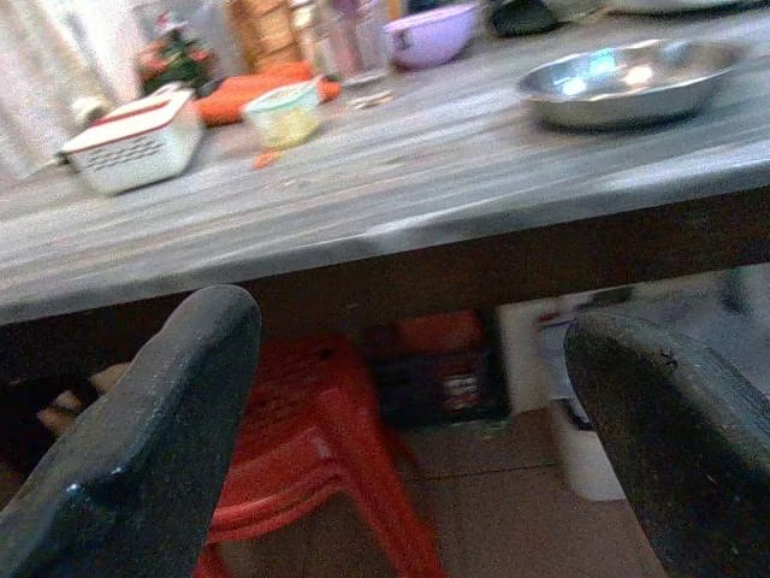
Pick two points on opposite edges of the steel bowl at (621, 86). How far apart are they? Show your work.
Physical span ≈ 13.6 cm
Edges: (529, 104), (733, 66)
Span in the image = √((733 - 529)² + (104 - 66)²) = 208 px
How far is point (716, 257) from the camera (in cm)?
30.4
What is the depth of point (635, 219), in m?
0.281
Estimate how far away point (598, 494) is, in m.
0.848
